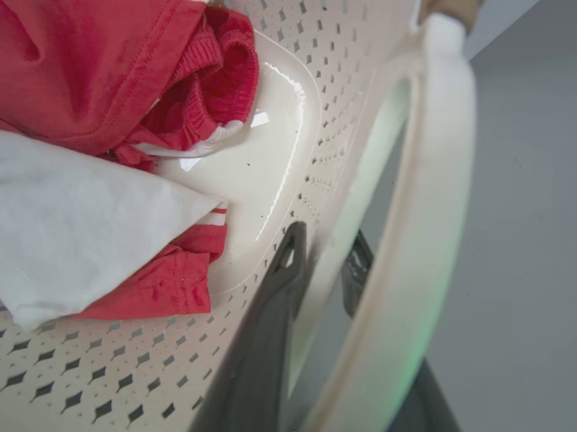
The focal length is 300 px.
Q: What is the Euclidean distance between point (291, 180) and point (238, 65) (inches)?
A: 3.7 inches.
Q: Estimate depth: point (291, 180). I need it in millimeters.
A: 249 millimeters.
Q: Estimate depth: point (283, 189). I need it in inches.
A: 9.9 inches.
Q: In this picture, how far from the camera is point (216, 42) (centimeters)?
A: 20.4 centimeters.
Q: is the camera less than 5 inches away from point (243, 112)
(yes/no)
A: No.
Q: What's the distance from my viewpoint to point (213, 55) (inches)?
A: 7.9 inches.
